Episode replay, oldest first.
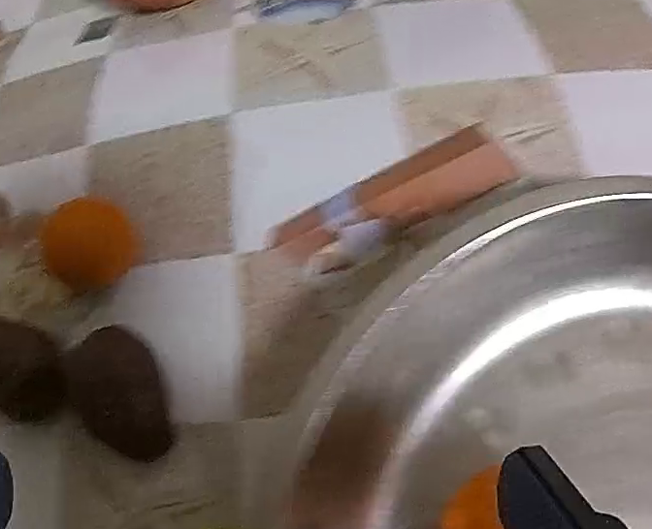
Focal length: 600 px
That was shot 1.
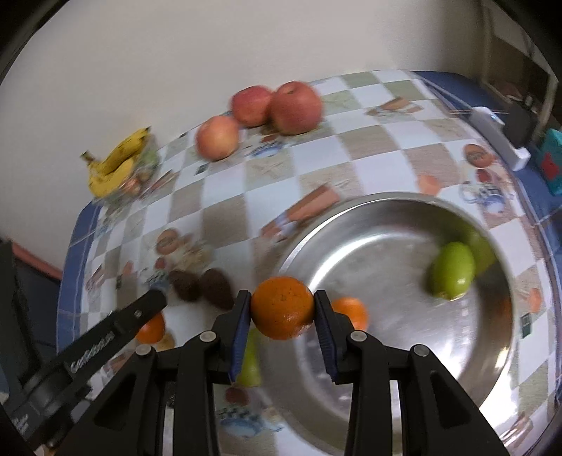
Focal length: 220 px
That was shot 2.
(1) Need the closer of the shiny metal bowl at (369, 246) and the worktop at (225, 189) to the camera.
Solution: shiny metal bowl
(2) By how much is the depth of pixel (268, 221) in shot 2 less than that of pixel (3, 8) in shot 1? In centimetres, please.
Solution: 9.2
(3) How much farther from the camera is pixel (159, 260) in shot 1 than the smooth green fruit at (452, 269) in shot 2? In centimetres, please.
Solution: 8.7
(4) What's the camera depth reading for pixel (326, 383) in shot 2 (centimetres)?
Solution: 15.0
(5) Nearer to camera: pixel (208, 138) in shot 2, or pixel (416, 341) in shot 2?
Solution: pixel (416, 341) in shot 2
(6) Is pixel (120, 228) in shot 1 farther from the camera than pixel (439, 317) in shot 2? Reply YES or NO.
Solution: YES
